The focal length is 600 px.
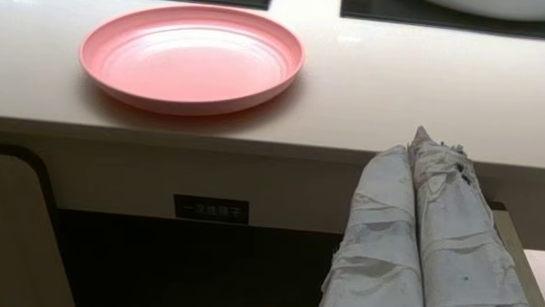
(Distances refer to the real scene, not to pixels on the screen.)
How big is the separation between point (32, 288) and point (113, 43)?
0.25m

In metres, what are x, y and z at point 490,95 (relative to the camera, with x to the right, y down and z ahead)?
(0.211, -0.056, 0.551)

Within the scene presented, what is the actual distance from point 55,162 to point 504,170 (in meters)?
0.37

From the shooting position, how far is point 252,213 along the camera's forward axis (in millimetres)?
538

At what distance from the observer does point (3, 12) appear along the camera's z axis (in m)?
0.65

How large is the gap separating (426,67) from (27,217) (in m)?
0.40

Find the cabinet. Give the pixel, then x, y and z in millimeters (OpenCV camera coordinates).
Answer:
(203, 293), at (-96, 201, 862)

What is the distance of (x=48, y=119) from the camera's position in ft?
1.62

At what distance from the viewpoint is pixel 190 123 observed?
497 mm

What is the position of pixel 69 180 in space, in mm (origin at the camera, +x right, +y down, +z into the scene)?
(-171, 25, 538)

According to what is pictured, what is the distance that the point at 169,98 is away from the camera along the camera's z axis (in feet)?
1.71

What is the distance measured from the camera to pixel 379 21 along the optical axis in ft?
2.21

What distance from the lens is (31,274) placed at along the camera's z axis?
1.963ft

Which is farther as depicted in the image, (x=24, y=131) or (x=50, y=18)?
(x=50, y=18)

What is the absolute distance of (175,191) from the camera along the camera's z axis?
1.747 feet

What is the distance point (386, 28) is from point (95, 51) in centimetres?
30.5

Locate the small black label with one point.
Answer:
[211,210]

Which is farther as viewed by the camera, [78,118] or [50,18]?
[50,18]
